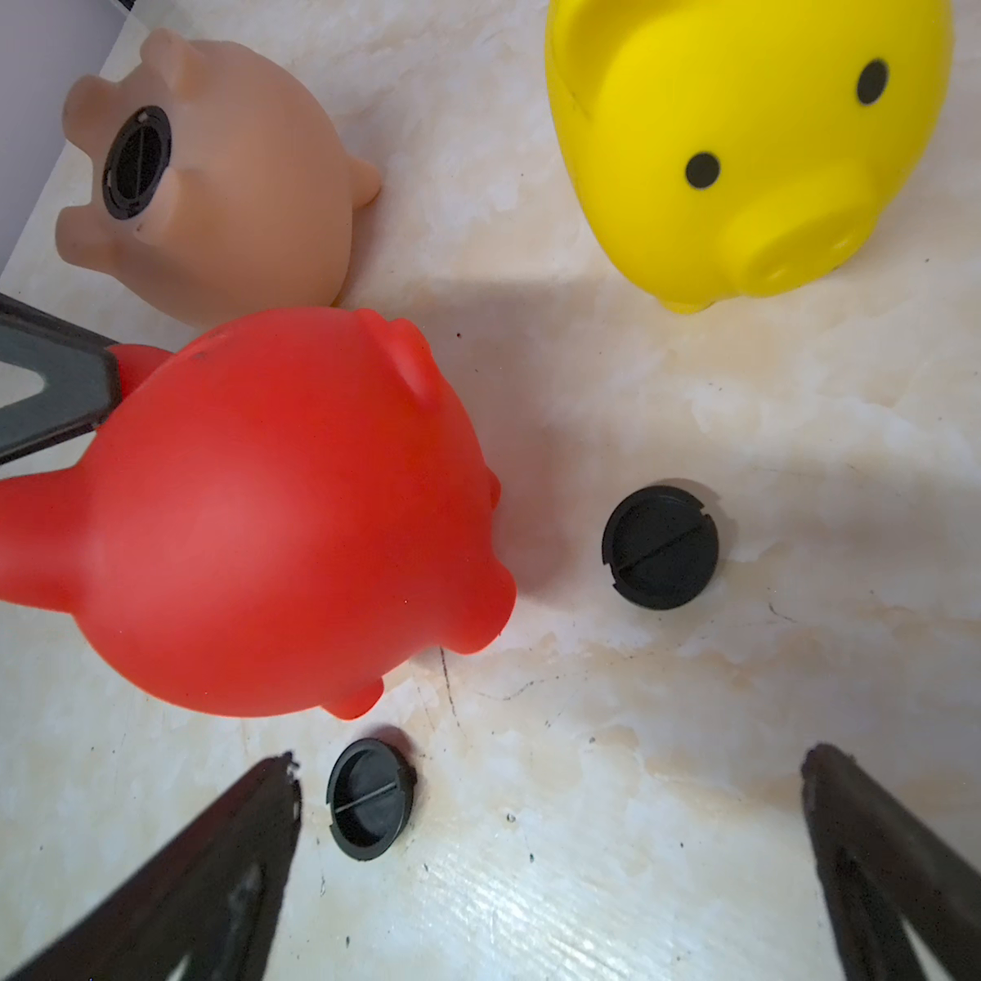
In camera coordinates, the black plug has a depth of 22.0 cm.
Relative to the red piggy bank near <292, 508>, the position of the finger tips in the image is lower.
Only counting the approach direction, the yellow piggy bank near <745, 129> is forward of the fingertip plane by 8.0 cm.
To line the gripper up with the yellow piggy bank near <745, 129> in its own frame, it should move 4.3 cm to the right and 9.7 cm up.
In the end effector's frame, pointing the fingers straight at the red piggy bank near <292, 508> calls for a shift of 5.6 cm to the left and 2.8 cm up.
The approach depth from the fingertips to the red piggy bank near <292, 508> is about 4.0 cm.
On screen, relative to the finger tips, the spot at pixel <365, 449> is higher.
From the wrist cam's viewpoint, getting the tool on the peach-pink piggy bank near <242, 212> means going up.
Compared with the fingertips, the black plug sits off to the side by 16.6 cm to the left.
